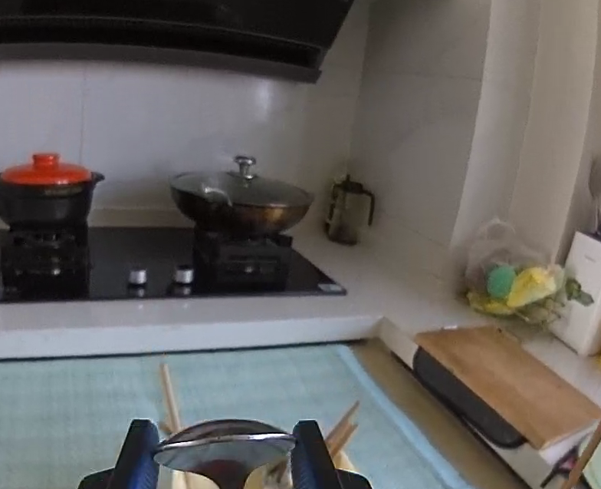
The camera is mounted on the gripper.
closer to camera: pixel (169, 351) or pixel (21, 105)? Use a full sentence.
Answer:
Comparing pixel (169, 351) with pixel (21, 105), the nearer to the camera is pixel (169, 351).
So how far is pixel (467, 469) from pixel (343, 151)? Use a full sentence.
Answer:
The 3D distance between pixel (467, 469) and pixel (343, 151) comes to 102.3 centimetres.
Say the depth of pixel (315, 220). Use a full sentence.
Answer:
Measured from the camera, pixel (315, 220) is 144.2 centimetres away.
What is the depth value of pixel (436, 361)? Use a full sentence.
Answer:
The scene depth at pixel (436, 361) is 75.4 centimetres.
Pixel (316, 67) is how far from the camera? Use a full sentence.
Answer:
Pixel (316, 67) has a depth from the camera of 120.4 centimetres.
Give me the depth of pixel (343, 151). Use a full sentence.
Answer:
Pixel (343, 151) appears at a camera distance of 142.4 centimetres.
Camera-to-pixel (467, 469) range? Use a full sentence.
Answer:
Seen from the camera, pixel (467, 469) lies at a depth of 59.7 centimetres.
